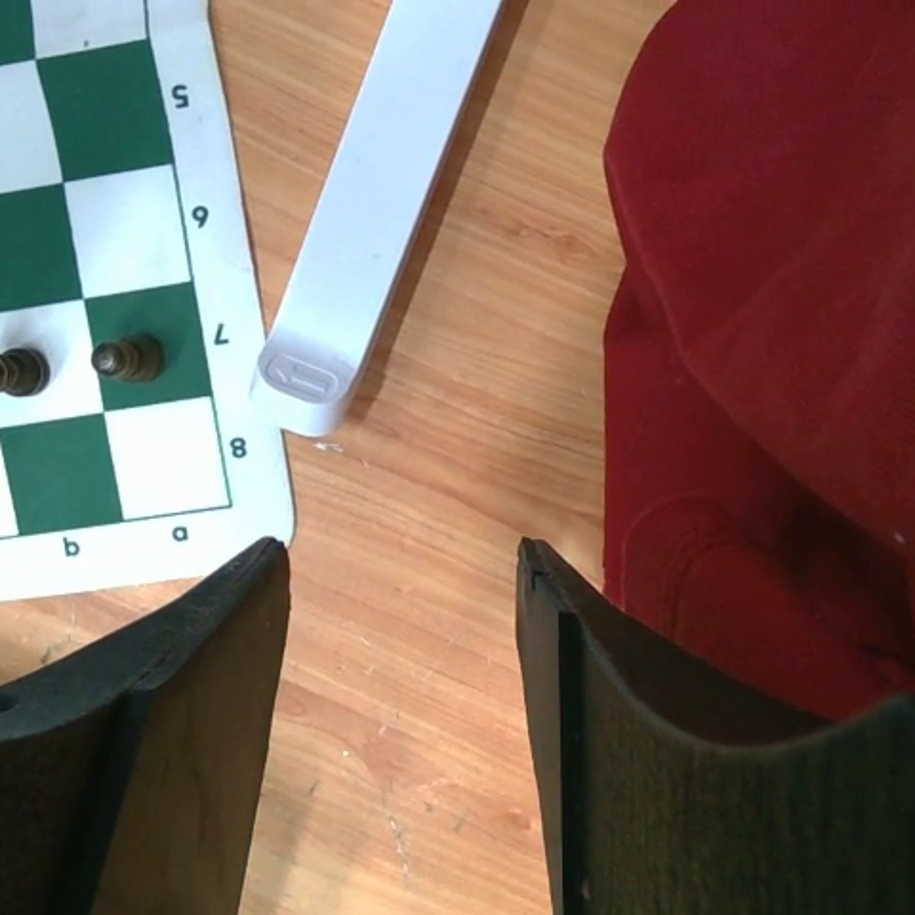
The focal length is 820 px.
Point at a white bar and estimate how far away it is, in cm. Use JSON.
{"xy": [330, 300], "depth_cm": 24.2}
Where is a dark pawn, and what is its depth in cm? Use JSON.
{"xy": [4, 372], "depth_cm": 24.6}
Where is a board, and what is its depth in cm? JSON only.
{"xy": [4, 210], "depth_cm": 26.1}
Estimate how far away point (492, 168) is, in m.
0.255
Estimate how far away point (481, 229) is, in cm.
25.7
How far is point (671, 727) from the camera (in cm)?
6.3
